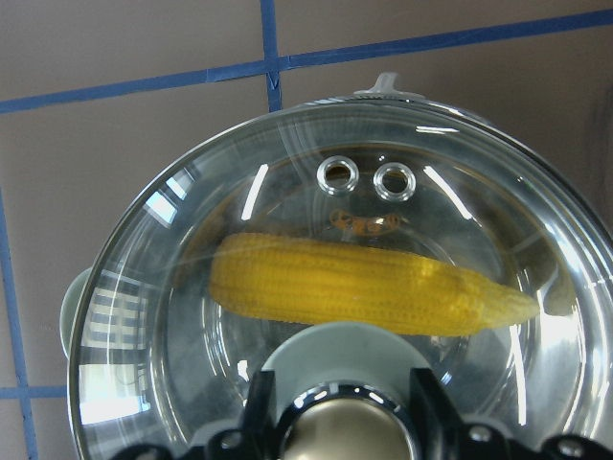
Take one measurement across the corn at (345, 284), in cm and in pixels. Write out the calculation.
Real size ≈ 17.6 cm
Opposite edges: (211, 270), (536, 306)
Apparent size = √((536 − 211)² + (306 − 270)²) = 327 px
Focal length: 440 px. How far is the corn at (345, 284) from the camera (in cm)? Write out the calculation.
Distance = focal length × real size / apparent size = 440 × 17.6 / 327 = 23.7 cm
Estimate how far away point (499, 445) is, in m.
0.106
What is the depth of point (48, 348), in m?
0.366
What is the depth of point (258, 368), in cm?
27.6
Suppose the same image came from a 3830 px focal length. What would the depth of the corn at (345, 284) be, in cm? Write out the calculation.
Distance = focal length × real size / apparent size = 3830 × 17.6 / 327 = 206.1 cm
